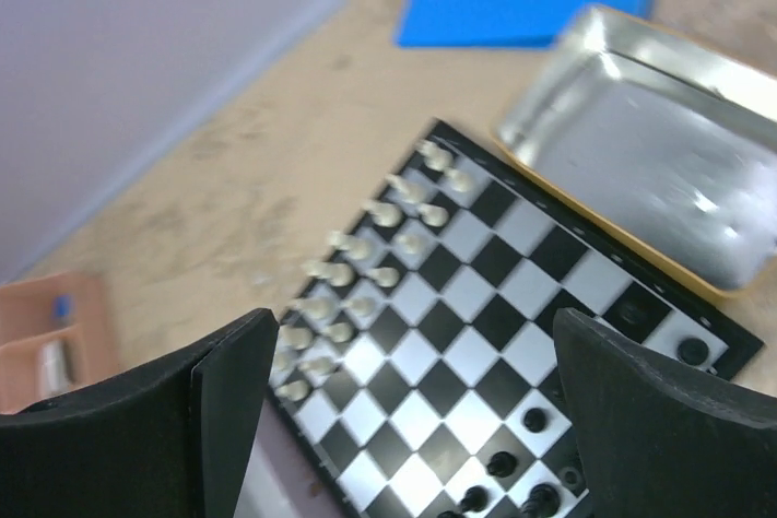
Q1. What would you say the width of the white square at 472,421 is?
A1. Roughly 3.1 centimetres.

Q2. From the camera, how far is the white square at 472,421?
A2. The white square at 472,421 sits about 32.8 centimetres away.

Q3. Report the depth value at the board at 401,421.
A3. About 35.2 centimetres.

